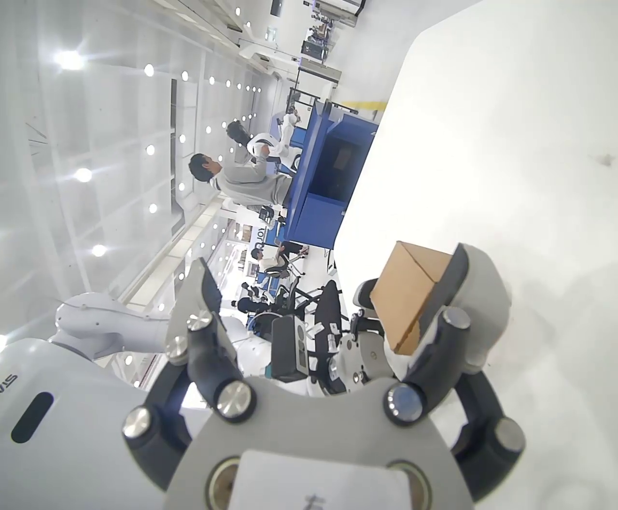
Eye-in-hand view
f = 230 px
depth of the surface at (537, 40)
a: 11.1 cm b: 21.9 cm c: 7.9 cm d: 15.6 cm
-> b
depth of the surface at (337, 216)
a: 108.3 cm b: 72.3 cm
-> a
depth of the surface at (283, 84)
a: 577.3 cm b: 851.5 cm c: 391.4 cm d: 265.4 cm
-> a
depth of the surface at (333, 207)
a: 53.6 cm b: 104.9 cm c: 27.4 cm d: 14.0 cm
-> b
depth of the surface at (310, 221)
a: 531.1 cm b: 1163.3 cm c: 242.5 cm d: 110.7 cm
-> d
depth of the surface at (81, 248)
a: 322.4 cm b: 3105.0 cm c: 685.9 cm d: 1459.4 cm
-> a
